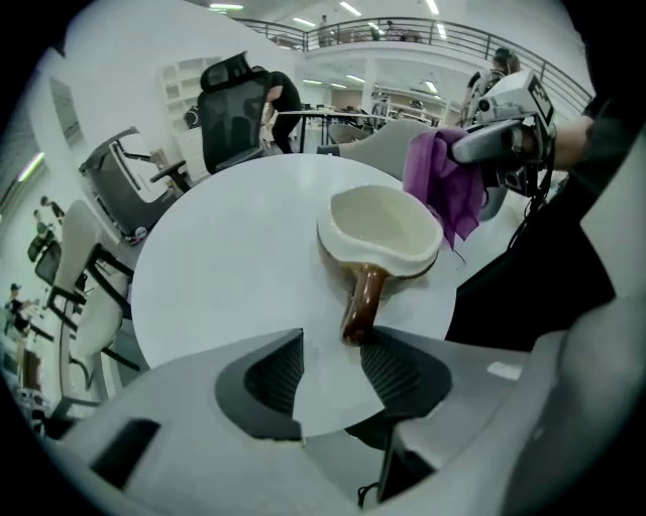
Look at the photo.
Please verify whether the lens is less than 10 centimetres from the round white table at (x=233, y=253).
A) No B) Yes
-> A
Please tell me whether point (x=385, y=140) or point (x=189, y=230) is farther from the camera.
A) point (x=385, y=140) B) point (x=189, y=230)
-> A
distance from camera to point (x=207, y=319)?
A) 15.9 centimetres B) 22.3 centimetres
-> A
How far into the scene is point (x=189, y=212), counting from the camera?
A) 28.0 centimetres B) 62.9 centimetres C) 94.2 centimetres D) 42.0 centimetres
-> A
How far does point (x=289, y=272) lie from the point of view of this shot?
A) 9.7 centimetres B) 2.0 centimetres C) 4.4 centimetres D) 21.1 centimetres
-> D
